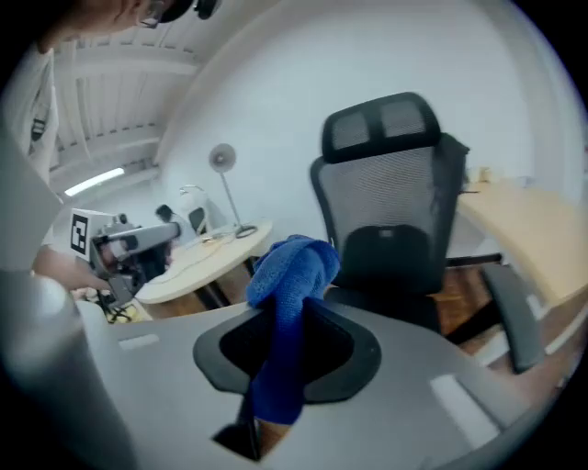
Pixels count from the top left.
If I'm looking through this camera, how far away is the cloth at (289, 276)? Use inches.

Roughly 3.7in from the viewpoint.

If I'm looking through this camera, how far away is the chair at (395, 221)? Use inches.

Roughly 13.6in from the viewpoint.

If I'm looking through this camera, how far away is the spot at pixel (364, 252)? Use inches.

Roughly 16.4in from the viewpoint.

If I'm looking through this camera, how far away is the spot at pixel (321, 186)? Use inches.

Roughly 17.6in from the viewpoint.

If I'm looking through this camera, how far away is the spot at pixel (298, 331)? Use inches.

Roughly 3.5in from the viewpoint.

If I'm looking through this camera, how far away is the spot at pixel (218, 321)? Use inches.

Roughly 2.5in from the viewpoint.

